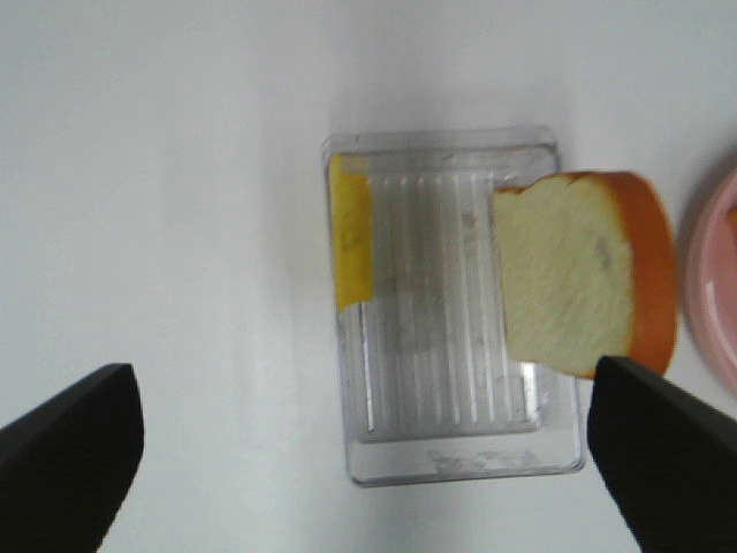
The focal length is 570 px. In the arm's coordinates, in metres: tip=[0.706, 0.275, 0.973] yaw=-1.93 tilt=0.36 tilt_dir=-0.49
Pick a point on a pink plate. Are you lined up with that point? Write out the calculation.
Pink plate: at (712, 248)
Spot straight below the gripper: (340, 306)
Gap right in the picture ≈ 0.239 m
Gap up in the picture ≈ 0.037 m
Picture right, in the arm's axes = (cos(yaw), sin(yaw)) = (cos(-1.93), sin(-1.93)) = (-0.352, -0.936)
Picture up, in the arm's axes = (-sin(yaw), cos(yaw)) = (0.936, -0.352)
Move = gap right * picture right + gap up * picture up = 0.239 * (-0.352, -0.936) + 0.037 * (0.936, -0.352) = (-0.049, -0.237) m
Goal = tip + move = (0.706, 0.275) + (-0.049, -0.237) = (0.657, 0.038) m
Distance to move = sqrt((-0.049)^2 + (-0.237)^2) = 0.242 m
Lined up (within 0.02 m)? 0.242 >= 0.02, so no
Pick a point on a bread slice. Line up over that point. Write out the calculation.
Bread slice: at (584, 242)
Spot straight below the gripper: (340, 306)
Gap right in the picture ≈ 0.109 m
Gap up in the picture ≈ 0.038 m
Picture right, in the arm's axes = (cos(yaw), sin(yaw)) = (cos(-1.93), sin(-1.93)) = (-0.352, -0.936)
Picture up, in the arm's axes = (-sin(yaw), cos(yaw)) = (0.936, -0.352)
Move = gap right * picture right + gap up * picture up = 0.109 * (-0.352, -0.936) + 0.038 * (0.936, -0.352) = (-0.003, -0.115) m
Goal = tip + move = (0.706, 0.275) + (-0.003, -0.115) = (0.703, 0.160) m
Distance to move = sqrt((-0.003)^2 + (-0.115)^2) = 0.115 m
Lined up already (within 0.02 m)? 0.115 >= 0.02, so no
